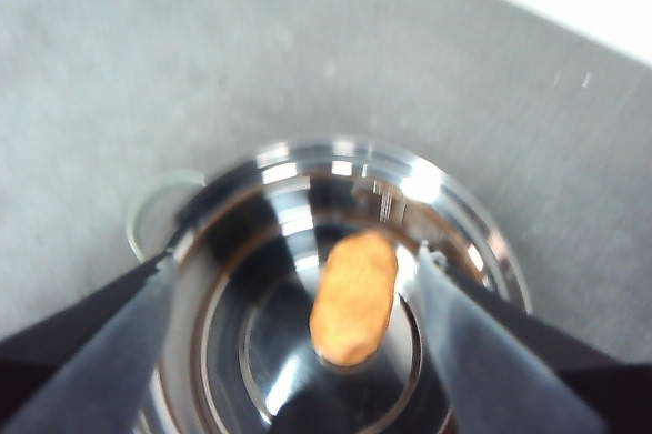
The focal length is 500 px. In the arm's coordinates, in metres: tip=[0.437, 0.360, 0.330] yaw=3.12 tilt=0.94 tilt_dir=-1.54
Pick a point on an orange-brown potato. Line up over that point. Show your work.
Orange-brown potato: pixel (354, 298)
Going straight down, the gripper lands at: (327, 401)
Offset right in the picture ≈ 0.020 m
Offset up in the picture ≈ 0.050 m
Picture right, in the arm's axes = (cos(yaw), sin(yaw)) = (cos(3.12), sin(3.12)) = (-1.000, 0.022)
Picture up, in the arm's axes = (-sin(yaw), cos(yaw)) = (-0.022, -1.000)
Move = offset right × picture right + offset up × picture up = 0.020 × (-1.000, 0.022) + 0.050 × (-0.022, -1.000) = (-0.021, -0.050) m
New position = tip + move = (0.437, 0.360) + (-0.021, -0.050) = (0.416, 0.310) m
Distance to move = √((-0.021)² + (-0.050)²) = 0.054 m
Lined up to begin with (within 0.02 m)? 0.054 ≥ 0.02, so no
